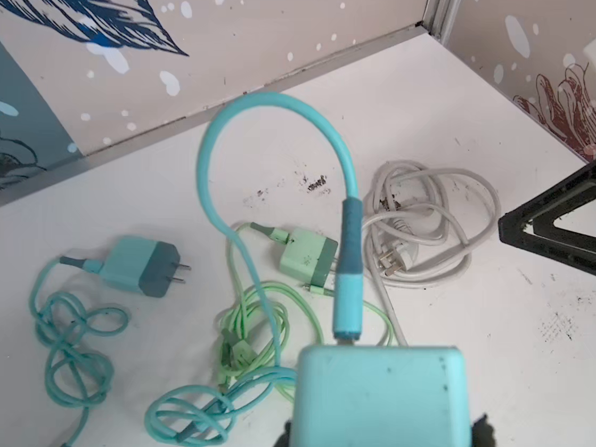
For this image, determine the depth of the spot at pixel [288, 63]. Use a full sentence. From where the picture was taken, the spot at pixel [288, 63] is about 539 mm away.
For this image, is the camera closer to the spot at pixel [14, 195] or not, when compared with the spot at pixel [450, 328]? no
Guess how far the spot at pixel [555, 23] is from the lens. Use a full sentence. The spot at pixel [555, 23] is at a depth of 461 mm.
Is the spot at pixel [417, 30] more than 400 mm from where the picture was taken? yes
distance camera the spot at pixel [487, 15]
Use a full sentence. The camera's distance to the spot at pixel [487, 15] comes out to 549 mm.
